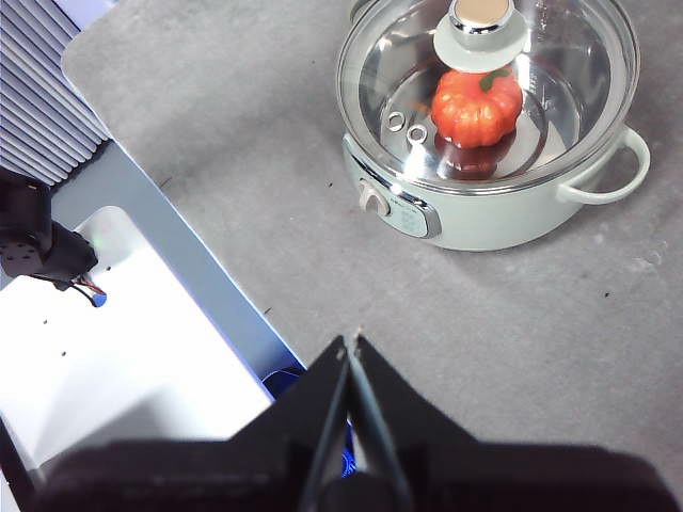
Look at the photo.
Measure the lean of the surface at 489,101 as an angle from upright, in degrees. 70 degrees
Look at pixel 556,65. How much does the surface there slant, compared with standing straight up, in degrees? 9 degrees
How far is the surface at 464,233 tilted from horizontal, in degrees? 90 degrees
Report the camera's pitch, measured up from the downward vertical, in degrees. 25 degrees
